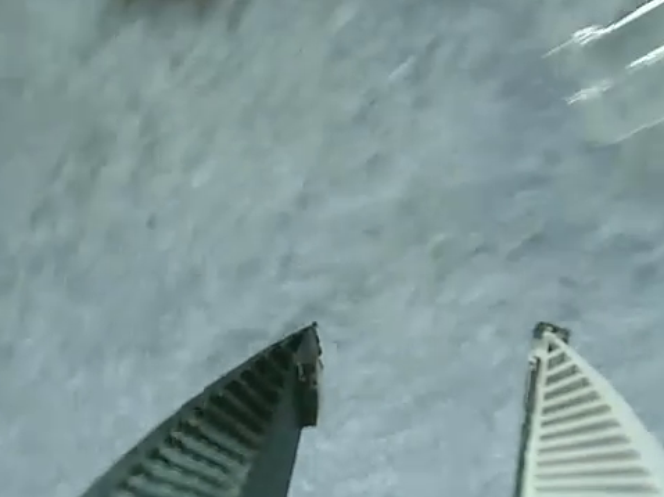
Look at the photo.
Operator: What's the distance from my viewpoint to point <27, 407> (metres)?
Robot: Its depth is about 0.25 metres.
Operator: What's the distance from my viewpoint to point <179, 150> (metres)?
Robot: Its depth is about 0.21 metres.
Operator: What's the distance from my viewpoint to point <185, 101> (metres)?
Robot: Its depth is about 0.21 metres.
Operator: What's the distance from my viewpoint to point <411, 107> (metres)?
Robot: Its depth is about 0.19 metres.
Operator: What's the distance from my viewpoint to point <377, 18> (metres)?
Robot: Its depth is about 0.19 metres.
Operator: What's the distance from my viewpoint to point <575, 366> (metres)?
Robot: Its depth is about 0.11 metres.
